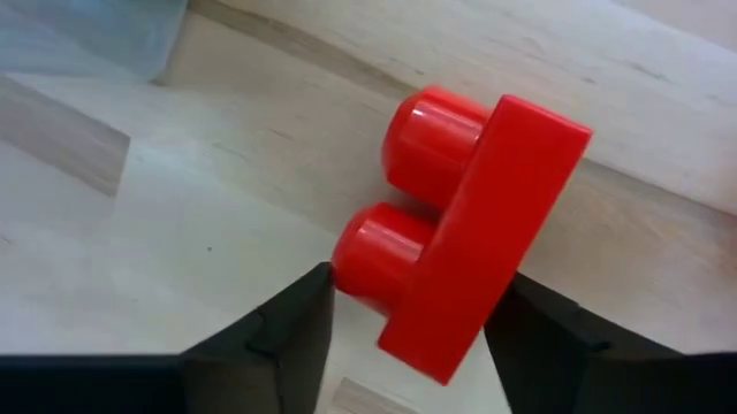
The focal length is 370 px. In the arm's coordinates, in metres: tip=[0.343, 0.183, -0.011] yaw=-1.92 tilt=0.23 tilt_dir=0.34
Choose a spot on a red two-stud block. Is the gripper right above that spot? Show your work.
Red two-stud block: pixel (466, 231)
Spot straight below the gripper: (406, 275)
Gap right in the image ≈ 0.014 m
Gap up in the image ≈ 0.019 m
Image right, in the arm's axes = (cos(yaw), sin(yaw)) = (cos(-1.92), sin(-1.92)) = (-0.342, -0.940)
Image up, in the arm's axes = (-sin(yaw), cos(yaw)) = (0.940, -0.342)
Move = gap right * image right + gap up * image up = 0.014 * (-0.342, -0.940) + 0.019 * (0.940, -0.342) = (0.013, -0.020) m
Target = tip + move = (0.343, 0.183) + (0.013, -0.020) = (0.356, 0.163) m
Distance to move = sqrt(0.013^2 + (-0.020)^2) = 0.024 m
Lined up (within 0.02 m)? 0.024 >= 0.02, so no
